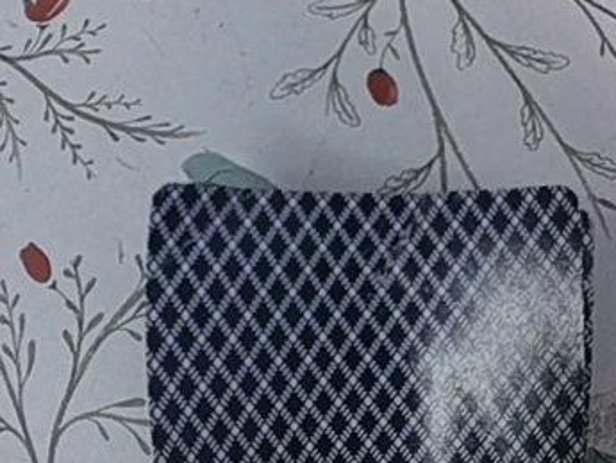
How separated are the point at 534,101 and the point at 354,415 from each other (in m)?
0.078

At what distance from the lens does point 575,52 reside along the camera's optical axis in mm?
115

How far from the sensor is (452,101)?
0.115 meters

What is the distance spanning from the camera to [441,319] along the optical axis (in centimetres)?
6.7

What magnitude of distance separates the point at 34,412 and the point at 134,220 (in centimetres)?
4.4

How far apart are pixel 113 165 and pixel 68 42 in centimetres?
3.2

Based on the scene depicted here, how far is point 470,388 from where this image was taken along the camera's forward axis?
2.57 inches

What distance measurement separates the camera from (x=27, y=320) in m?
0.113

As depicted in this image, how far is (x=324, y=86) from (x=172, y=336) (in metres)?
0.067

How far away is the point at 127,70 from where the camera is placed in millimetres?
121

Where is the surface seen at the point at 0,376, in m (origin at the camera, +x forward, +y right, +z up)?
(0.112, -0.063, -0.029)

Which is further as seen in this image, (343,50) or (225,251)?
(343,50)

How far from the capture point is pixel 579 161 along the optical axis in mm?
111

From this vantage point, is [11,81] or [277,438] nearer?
[277,438]

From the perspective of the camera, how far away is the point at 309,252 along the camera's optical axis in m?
0.069

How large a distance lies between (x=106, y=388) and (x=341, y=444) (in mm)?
62

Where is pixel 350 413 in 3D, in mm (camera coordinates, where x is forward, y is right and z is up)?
(65, 4, -20)

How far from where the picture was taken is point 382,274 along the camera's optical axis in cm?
6.8

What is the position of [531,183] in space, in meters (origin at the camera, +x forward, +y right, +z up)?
(0.111, 0.043, 0.009)
